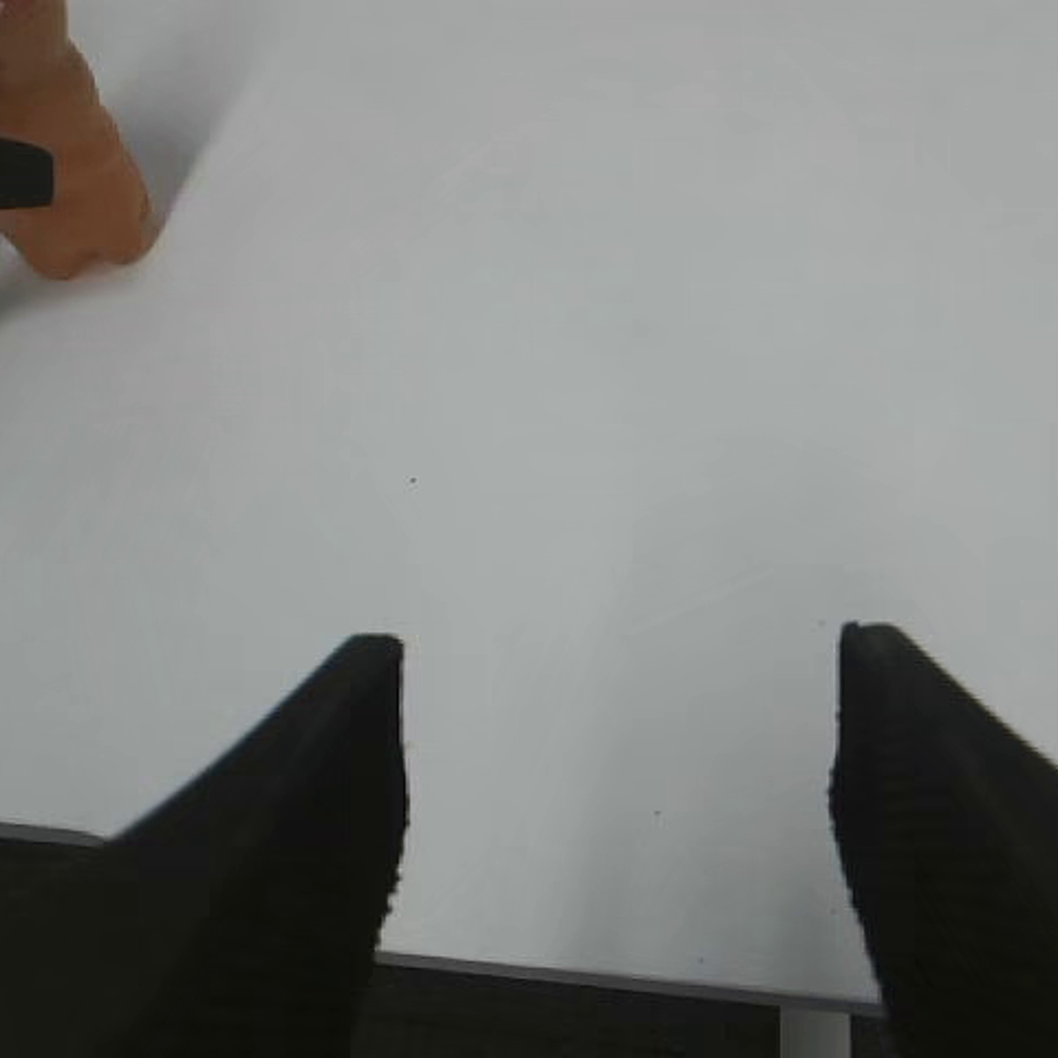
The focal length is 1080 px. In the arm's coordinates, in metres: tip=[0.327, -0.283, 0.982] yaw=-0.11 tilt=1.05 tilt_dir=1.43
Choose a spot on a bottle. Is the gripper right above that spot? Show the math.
Bottle: pixel (60, 177)
Going straight down, the gripper lands at: (572, 1042)
Offset right in the image ≈ -0.204 m
Offset up in the image ≈ 0.297 m
Image right, in the arm's axes = (cos(yaw), sin(yaw)) = (cos(-0.11), sin(-0.11)) = (0.994, -0.110)
Image up, in the arm's axes = (-sin(yaw), cos(yaw)) = (0.110, 0.994)
Move = offset right × image right + offset up × image up = -0.204 × (0.994, -0.110) + 0.297 × (0.110, 0.994) = (-0.170, 0.318) m
Target = tip + move = (0.327, -0.283) + (-0.170, 0.318) = (0.157, 0.035) m
Distance to move = √((-0.170)² + 0.318²) = 0.361 m
Lined up (within 0.02 m)? 0.361 ≥ 0.02, so no
